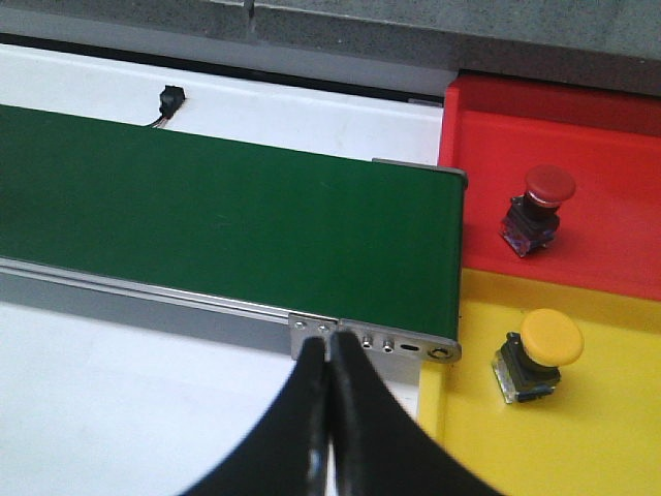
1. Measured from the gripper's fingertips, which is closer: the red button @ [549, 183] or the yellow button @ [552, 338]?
the yellow button
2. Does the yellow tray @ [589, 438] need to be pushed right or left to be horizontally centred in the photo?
left
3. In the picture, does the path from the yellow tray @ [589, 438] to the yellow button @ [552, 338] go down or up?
up
